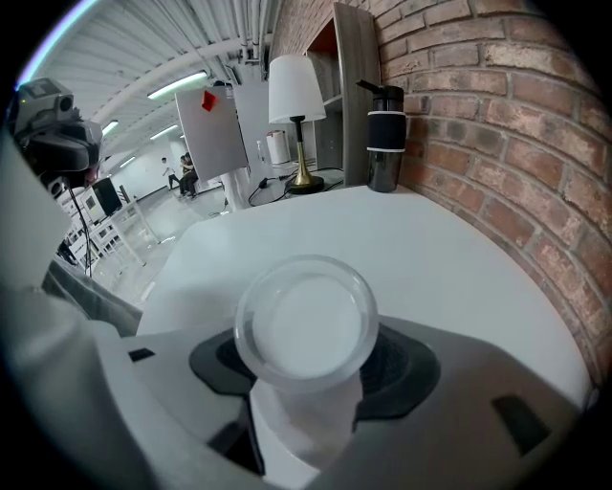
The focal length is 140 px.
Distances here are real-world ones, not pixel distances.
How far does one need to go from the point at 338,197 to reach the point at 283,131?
871 mm

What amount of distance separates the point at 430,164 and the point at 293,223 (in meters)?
0.357

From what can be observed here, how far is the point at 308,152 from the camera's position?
100.2 cm

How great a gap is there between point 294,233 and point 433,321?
0.220m

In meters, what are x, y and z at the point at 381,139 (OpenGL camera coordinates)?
(0.156, 0.232, -0.254)

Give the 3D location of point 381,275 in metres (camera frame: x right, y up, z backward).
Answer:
(0.084, -0.035, -0.158)

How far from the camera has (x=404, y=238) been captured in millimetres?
200

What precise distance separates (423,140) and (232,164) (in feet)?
4.890

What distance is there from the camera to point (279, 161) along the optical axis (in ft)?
2.984

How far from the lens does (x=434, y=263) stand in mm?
157

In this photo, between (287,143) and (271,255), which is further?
(287,143)

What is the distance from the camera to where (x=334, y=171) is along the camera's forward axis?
1.897ft

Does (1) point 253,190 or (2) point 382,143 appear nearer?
(2) point 382,143

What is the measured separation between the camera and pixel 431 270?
15.1 cm

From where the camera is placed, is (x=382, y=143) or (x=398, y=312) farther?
(x=382, y=143)

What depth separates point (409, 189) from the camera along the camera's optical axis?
348 mm

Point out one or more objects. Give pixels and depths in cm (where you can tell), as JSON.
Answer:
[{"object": "lamp", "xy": [295, 96]}, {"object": "black bottle", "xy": [385, 133], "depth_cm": 24.1}, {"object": "cup", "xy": [307, 320]}]

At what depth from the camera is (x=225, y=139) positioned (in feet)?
3.375
